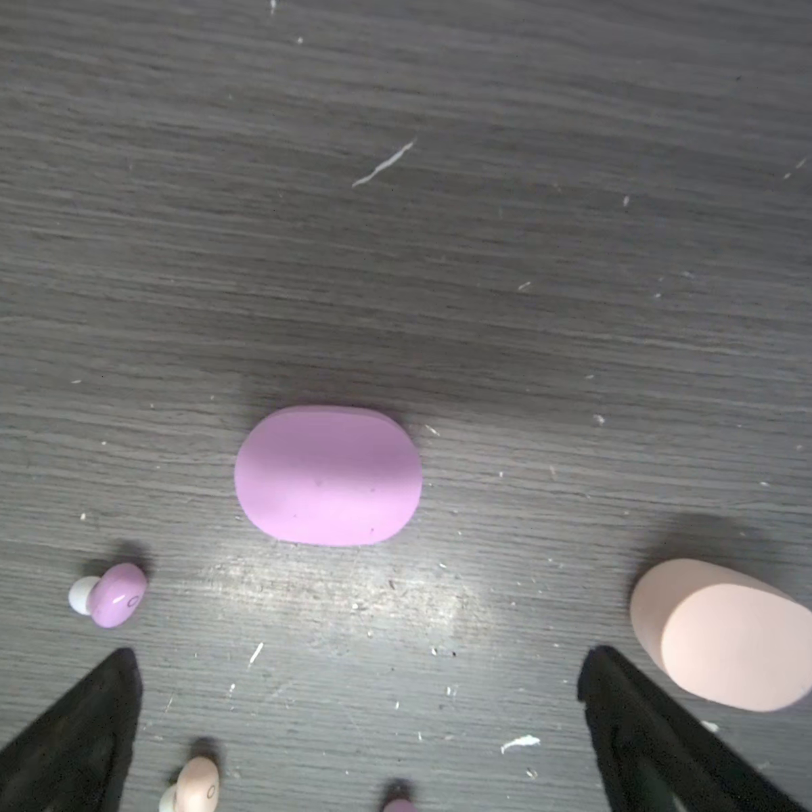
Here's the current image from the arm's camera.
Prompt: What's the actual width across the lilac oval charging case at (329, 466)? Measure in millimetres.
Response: It's about 58mm across.

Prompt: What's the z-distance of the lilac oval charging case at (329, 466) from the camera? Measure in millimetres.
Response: About 139mm from the camera.

